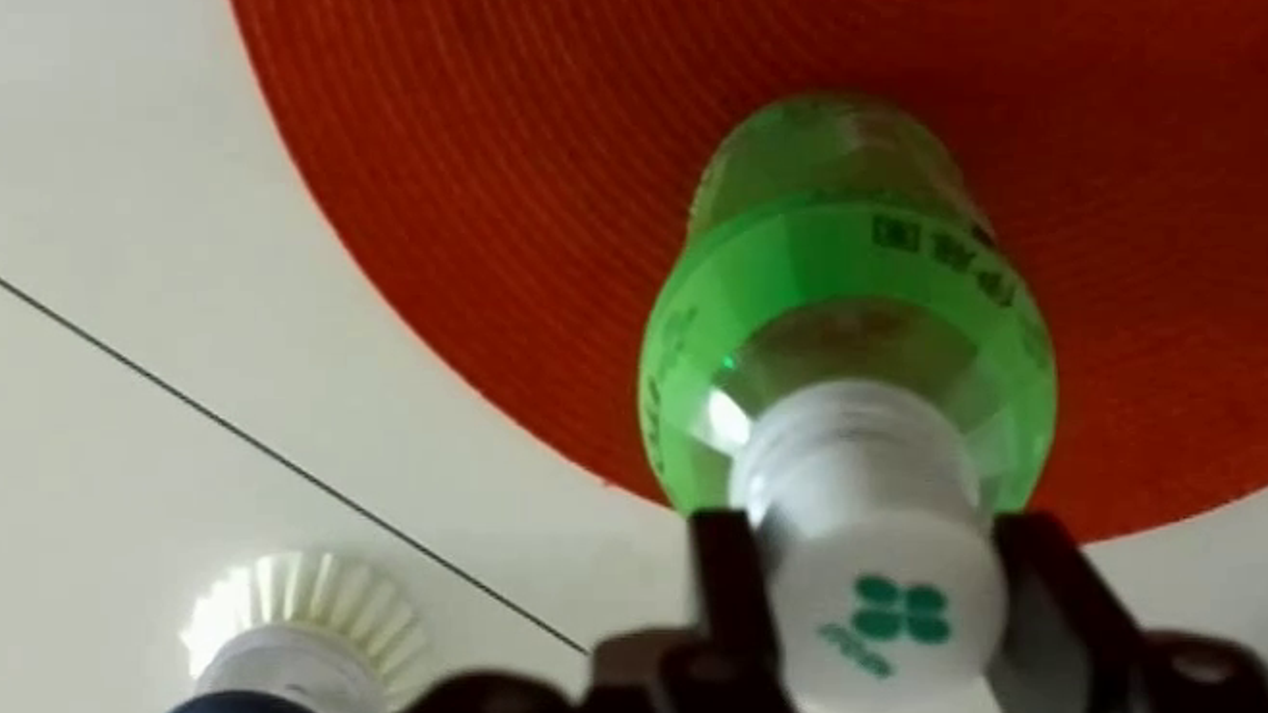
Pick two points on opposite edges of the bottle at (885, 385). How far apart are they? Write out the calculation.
Real size: about 6.1 cm
Edges: (677, 506), (1031, 301)
Size in pixels = sqrt((1031 - 677)^2 + (506 - 301)^2) = 409 px
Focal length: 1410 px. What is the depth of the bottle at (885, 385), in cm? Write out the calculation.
Distance = focal length * real size / size in pixels = 1410 * 6.1 / 409 = 21.0 cm
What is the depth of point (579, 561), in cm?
40.9
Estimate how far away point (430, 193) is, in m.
0.368
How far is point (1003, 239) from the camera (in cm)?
36.6
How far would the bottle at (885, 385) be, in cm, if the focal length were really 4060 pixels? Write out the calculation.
Distance = focal length * real size / size in pixels = 4060 * 6.1 / 409 = 60.6 cm
